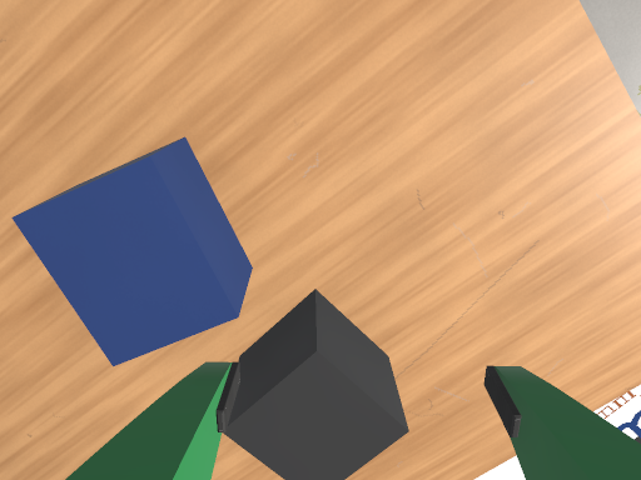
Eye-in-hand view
point (x=527, y=66) camera distance: 167mm
point (x=210, y=71) camera distance: 165mm
the cube at (x=316, y=396) camera distance: 157mm
point (x=465, y=95) camera distance: 169mm
the block at (x=142, y=253) camera distance: 144mm
point (x=312, y=285) camera distance: 194mm
distance point (x=312, y=285) to the cube at (x=316, y=396): 49mm
